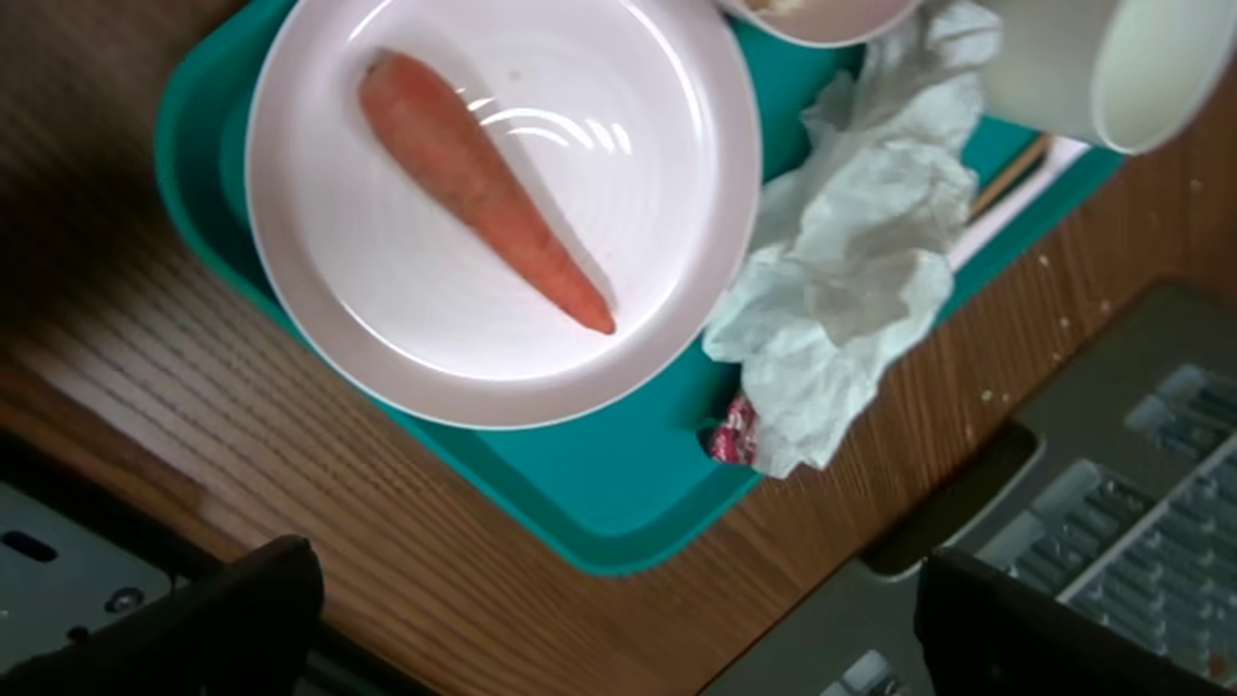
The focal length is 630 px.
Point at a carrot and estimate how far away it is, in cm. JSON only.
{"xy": [435, 142], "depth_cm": 19.4}
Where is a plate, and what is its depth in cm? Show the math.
Position in the image: (604, 84)
Edge pixels: (250, 214), (752, 214)
Apparent size = 752 - 250 = 502 px
Real size ≈ 18.4 cm
Distance from the camera = focal length · real size / apparent size = 630 · 18.4 / 502 = 23.1 cm
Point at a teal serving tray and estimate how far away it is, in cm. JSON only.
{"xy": [607, 480], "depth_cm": 32.3}
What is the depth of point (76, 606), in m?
0.215
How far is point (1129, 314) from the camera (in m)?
0.456
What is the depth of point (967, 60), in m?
0.235
